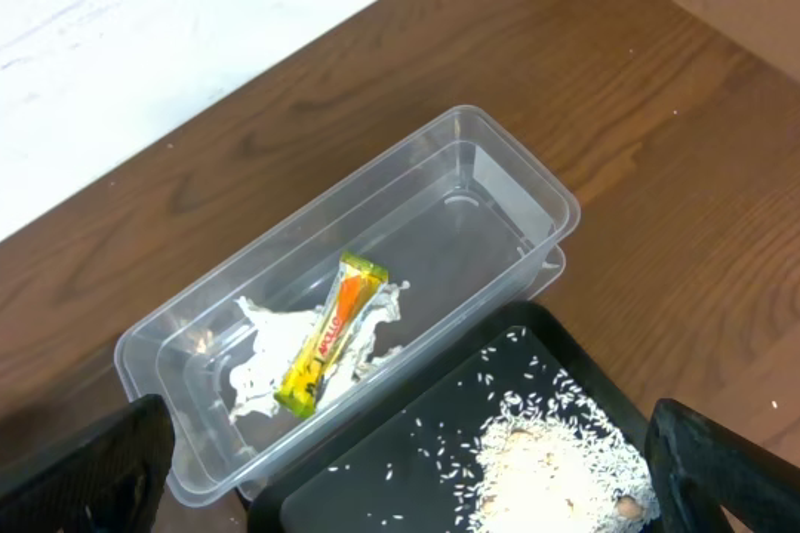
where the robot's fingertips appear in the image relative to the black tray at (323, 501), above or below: Above.
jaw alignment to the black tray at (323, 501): 63 mm to the left; 247 mm down.
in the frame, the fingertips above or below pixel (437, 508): Above.
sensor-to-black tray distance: 368 mm.
